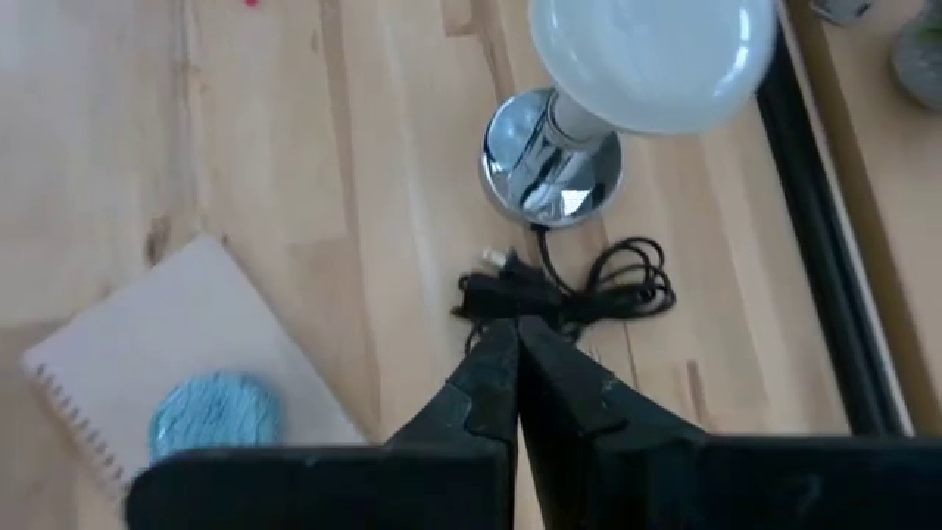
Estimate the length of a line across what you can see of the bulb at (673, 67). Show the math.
Actual size ≈ 8.1 cm
Opposite edges: (546, 67), (766, 67)
Apparent size = 766 - 546 = 220 px
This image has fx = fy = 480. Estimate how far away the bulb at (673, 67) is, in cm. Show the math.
Distance = focal length × actual size / apparent size = 480 × 8.1 / 220 = 17.7 cm
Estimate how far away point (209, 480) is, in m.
0.03
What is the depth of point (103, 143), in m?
0.31
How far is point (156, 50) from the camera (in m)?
0.33
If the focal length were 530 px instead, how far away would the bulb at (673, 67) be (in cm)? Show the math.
Distance = focal length × actual size / apparent size = 530 × 8.1 / 220 = 19.5 cm
